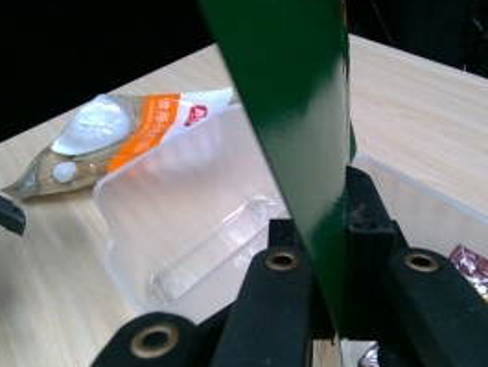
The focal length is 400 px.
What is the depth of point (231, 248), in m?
0.31
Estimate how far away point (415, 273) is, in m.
0.07
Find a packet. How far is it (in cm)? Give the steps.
Position in the image: (118, 124)
Opposite edges: (5, 191), (177, 92)
Size in the image = sqrt((177 - 5)^2 + (191 - 92)^2) = 198 px
True size: about 19.7 cm
Depth = focal length * true size / size in the image = 400 * 19.7 / 198 = 39.8 cm
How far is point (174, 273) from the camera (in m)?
0.30
